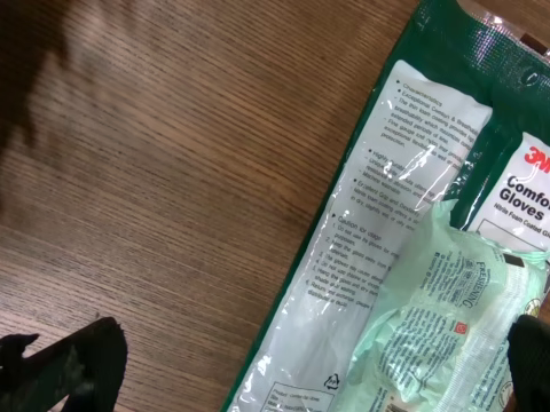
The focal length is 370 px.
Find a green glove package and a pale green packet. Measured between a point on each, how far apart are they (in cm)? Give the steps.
Green glove package: at (493, 131), depth ≈ 18.0 cm
Pale green packet: at (462, 285), depth ≈ 15.1 cm
Offset in the image plane ≈ 7.4 cm
Depth offset = 18.0 - 15.1 = 2.9 cm
Distance = √(offset in the image plane² + depth offset²) = √(7.4² + 2.9²) = 7.9 cm
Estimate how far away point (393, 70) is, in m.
0.174
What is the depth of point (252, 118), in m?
0.173
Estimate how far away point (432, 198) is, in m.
0.180
